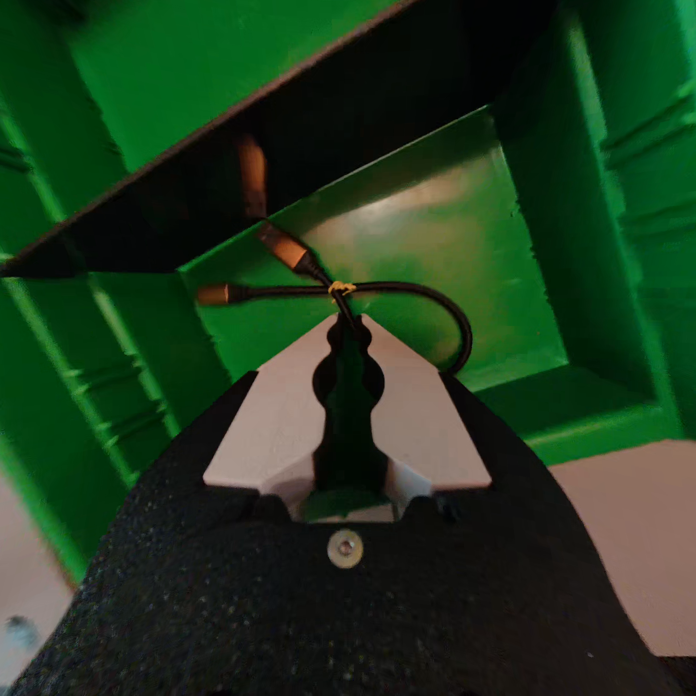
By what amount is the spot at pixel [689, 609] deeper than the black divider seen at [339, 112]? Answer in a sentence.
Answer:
The additional distance from the camera to the spot at pixel [689, 609], beyond the black divider seen at [339, 112], is 7.5 cm.
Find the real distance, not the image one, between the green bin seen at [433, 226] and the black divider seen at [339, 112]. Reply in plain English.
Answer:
Straight-line distance, the green bin seen at [433, 226] to the black divider seen at [339, 112]: 7.3 cm.
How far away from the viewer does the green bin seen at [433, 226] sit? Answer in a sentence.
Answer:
The depth at the green bin seen at [433, 226] is 15.0 cm.
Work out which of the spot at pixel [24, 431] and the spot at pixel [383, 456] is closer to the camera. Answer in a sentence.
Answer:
Out of the spot at pixel [24, 431] and the spot at pixel [383, 456], closest to the camera is the spot at pixel [383, 456].
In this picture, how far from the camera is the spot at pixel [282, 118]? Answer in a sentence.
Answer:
The spot at pixel [282, 118] has a depth from the camera of 8.7 cm.
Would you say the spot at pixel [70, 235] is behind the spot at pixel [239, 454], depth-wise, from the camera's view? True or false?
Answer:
true
